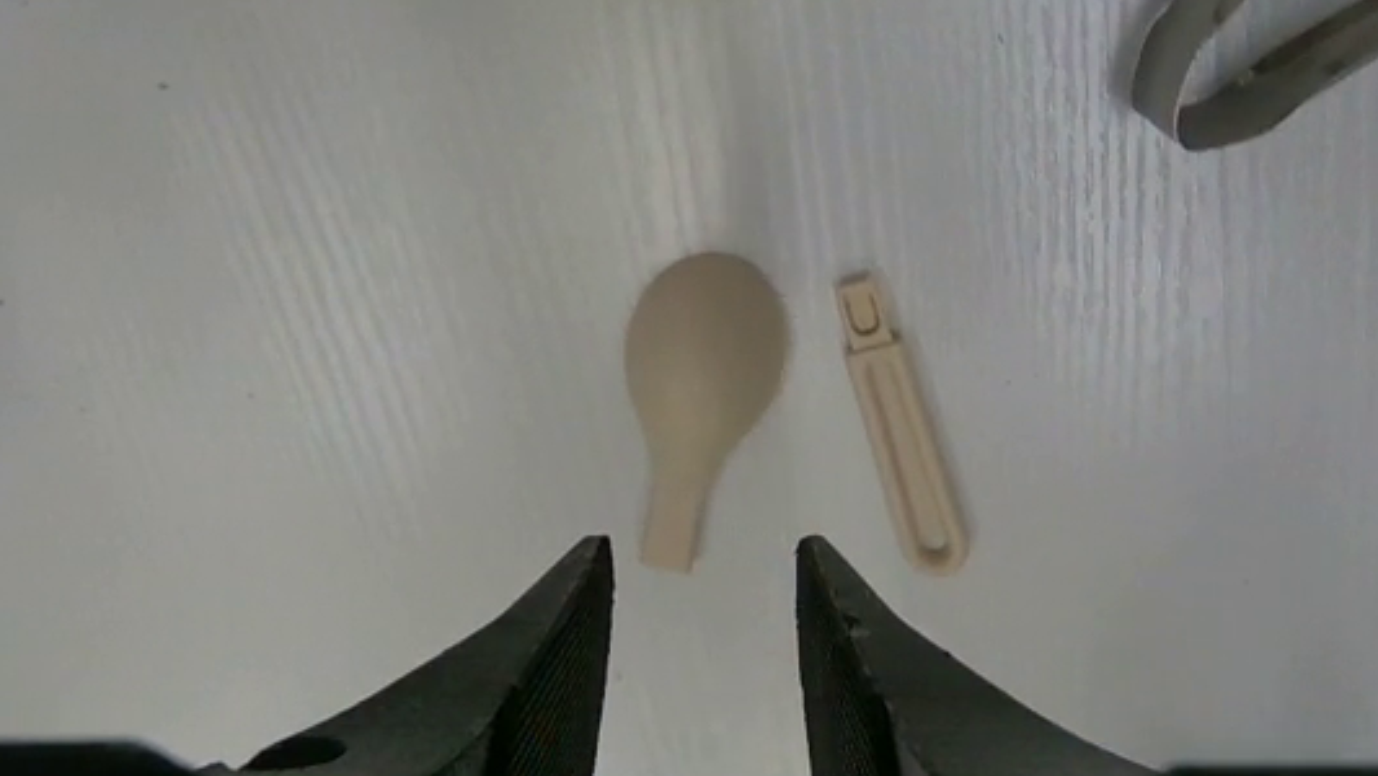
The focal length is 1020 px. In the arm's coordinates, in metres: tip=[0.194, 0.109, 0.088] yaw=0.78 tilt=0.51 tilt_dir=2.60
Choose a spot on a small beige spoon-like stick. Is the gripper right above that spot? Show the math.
Small beige spoon-like stick: pixel (707, 342)
Going straight down, the gripper lands at: (749, 371)
Error right in the image: about -0.009 m
Error up in the image: about 0.006 m
Image right, in the arm's axes = (cos(yaw), sin(yaw)) = (cos(0.78), sin(0.78)) = (0.711, 0.703)
Image up, in the arm's axes = (-sin(yaw), cos(yaw)) = (-0.703, 0.711)
Move = error right * image right + error up * image up = -0.009 * (0.711, 0.703) + 0.006 * (-0.703, 0.711) = (-0.011, -0.002) m
Target = tip + move = (0.194, 0.109) + (-0.011, -0.002) = (0.183, 0.107) m
Length of the move = sqrt((-0.011)^2 + (-0.002)^2) = 0.011 m
Lined up (within 0.02 m)? 0.011 < 0.02, so yes
